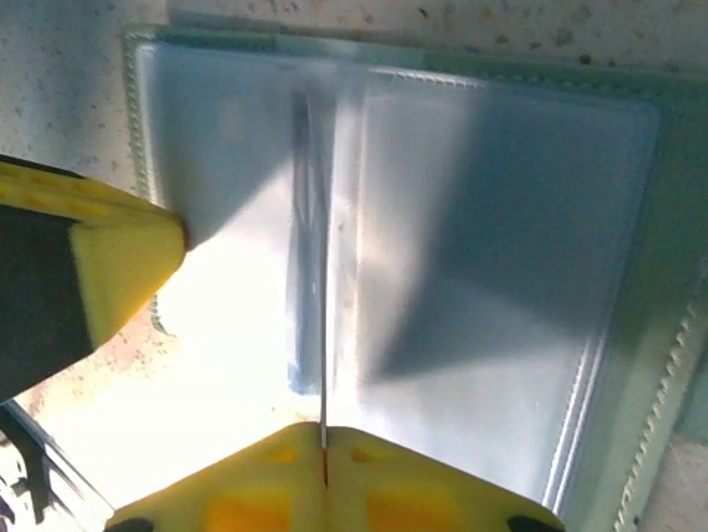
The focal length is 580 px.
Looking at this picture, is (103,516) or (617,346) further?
(103,516)

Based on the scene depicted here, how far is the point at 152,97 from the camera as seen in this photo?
0.18 metres

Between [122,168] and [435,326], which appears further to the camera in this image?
[122,168]

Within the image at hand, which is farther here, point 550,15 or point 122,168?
point 122,168

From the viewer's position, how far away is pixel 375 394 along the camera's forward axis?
0.15 metres

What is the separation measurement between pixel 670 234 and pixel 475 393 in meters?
0.06

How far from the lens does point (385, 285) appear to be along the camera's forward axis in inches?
5.51

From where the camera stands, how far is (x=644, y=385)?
0.363 feet

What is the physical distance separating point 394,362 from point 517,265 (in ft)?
0.14

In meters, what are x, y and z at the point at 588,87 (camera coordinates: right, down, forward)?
(0.041, -0.031, 0.101)

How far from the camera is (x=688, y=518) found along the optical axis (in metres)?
0.12

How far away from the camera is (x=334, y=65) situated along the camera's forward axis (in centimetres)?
13.1

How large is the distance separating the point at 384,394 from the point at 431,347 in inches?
0.86

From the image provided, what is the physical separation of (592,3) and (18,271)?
0.433 ft

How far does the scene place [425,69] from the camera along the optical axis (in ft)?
0.39

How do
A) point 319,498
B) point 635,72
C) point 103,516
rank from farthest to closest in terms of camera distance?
point 103,516, point 635,72, point 319,498

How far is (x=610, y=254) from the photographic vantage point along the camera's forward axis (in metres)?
0.11

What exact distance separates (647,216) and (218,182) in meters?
0.11

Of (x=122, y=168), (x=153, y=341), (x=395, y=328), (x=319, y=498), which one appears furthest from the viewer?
(x=153, y=341)

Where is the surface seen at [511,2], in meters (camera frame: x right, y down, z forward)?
(0.029, -0.048, 0.104)

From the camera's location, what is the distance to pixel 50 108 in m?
0.22

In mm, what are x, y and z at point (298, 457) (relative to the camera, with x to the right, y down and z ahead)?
(-8, 26, 80)

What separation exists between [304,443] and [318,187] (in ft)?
0.24
